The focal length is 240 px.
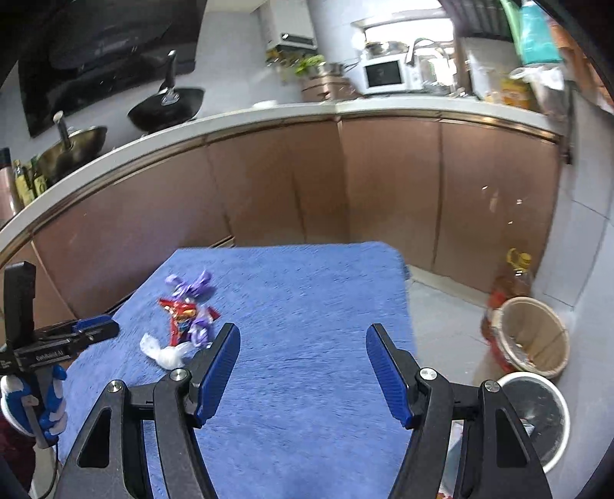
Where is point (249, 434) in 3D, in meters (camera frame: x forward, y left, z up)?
(0.200, 0.057, -0.178)

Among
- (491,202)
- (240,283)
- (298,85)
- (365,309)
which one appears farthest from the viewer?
(298,85)

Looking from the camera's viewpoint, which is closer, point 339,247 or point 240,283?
point 240,283

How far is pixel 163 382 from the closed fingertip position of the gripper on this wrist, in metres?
0.081

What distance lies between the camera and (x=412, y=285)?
3.304 feet

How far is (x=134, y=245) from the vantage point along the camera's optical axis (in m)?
0.519

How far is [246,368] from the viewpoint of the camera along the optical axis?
0.276 m

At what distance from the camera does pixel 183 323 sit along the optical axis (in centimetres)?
31.4

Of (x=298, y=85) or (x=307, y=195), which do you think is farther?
(x=298, y=85)

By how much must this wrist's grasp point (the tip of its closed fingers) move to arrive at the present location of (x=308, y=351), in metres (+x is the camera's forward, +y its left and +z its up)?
(0.157, -0.005, -0.071)

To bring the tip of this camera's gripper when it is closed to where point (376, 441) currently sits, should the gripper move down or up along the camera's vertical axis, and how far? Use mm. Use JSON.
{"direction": "down", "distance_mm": 132}

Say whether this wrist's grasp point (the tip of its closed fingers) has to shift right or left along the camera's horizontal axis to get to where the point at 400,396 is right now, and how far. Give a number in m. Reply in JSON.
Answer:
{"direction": "right", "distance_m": 0.033}

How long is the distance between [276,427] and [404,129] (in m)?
0.923

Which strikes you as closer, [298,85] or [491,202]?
[491,202]

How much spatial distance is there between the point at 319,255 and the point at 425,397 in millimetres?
409

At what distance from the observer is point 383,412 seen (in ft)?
0.656

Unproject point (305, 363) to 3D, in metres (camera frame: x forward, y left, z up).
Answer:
(0.272, -0.003, -0.118)

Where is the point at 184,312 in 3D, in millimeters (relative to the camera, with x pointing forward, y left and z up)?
(321, 179, -69)

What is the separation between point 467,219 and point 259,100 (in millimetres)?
1262

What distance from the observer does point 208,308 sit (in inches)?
14.32

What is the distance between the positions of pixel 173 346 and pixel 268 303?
0.169 m

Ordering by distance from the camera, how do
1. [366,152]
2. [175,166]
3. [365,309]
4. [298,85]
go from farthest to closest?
[298,85]
[366,152]
[175,166]
[365,309]

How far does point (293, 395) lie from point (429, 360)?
2.141 ft

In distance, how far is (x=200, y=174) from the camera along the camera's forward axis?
0.594 m

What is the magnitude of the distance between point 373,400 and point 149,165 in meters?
0.680

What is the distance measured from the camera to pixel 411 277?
102.6 cm

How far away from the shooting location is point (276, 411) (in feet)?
0.729
